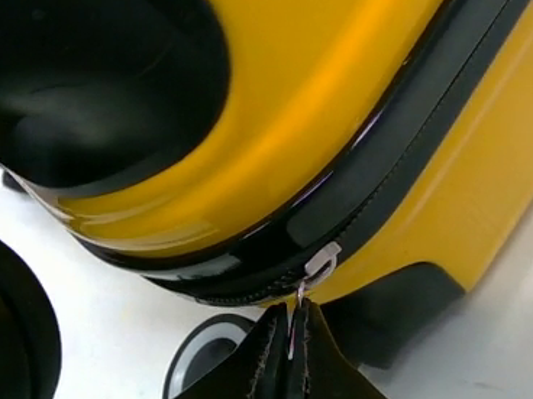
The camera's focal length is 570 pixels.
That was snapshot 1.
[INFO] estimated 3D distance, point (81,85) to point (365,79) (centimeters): 5.6
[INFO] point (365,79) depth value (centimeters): 11.9
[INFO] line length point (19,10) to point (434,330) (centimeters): 18.5
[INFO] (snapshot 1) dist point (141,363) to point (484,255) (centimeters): 19.9
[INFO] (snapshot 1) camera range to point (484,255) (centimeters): 20.0
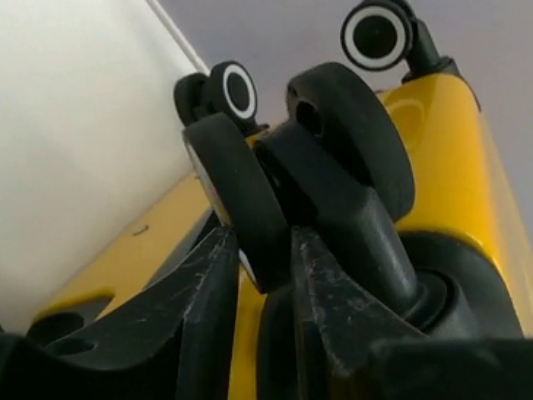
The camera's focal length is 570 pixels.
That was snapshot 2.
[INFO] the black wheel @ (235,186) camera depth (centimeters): 14.3
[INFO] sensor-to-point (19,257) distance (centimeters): 29.1
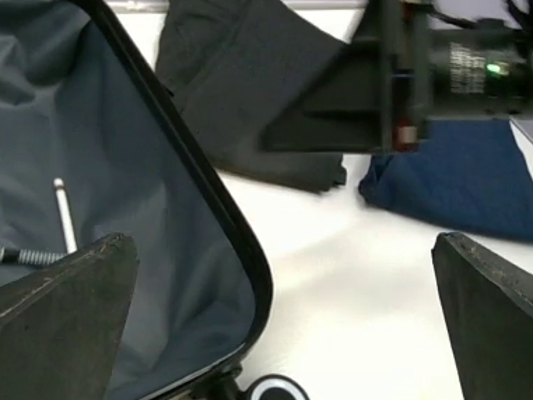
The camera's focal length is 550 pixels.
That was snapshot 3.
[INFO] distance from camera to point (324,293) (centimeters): 53.3
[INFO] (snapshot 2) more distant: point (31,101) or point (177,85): point (177,85)
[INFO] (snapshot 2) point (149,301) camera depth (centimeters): 9.6
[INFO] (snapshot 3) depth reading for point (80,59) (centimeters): 55.0
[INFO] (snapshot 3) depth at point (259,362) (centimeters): 47.0
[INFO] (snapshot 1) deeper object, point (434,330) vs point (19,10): point (434,330)
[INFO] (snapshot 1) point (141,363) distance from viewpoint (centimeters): 31.4
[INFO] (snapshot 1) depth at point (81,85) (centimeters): 9.3
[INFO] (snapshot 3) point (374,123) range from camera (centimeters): 30.0
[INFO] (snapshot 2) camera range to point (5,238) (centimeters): 28.6
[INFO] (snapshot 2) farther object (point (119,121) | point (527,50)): point (527,50)
